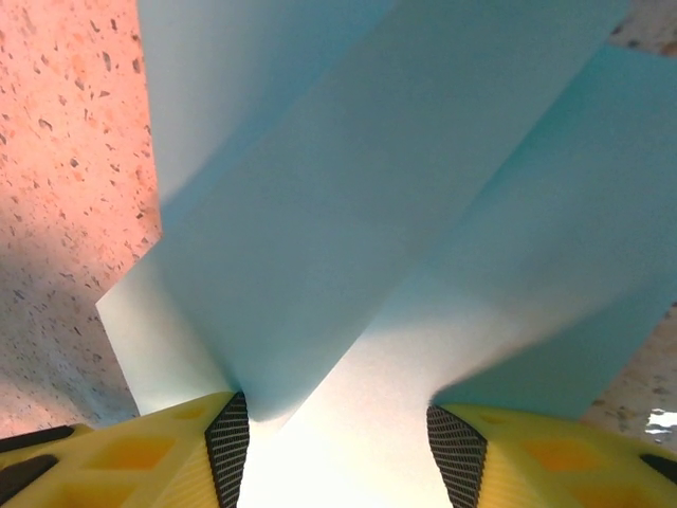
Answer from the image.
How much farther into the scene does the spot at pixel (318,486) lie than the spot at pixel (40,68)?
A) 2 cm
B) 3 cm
B
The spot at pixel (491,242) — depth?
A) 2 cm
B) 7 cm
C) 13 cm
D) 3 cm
B
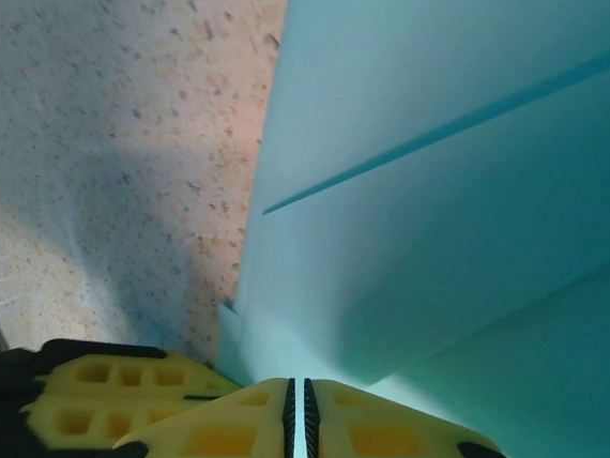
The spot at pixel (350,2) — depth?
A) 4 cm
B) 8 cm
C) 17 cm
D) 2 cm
B
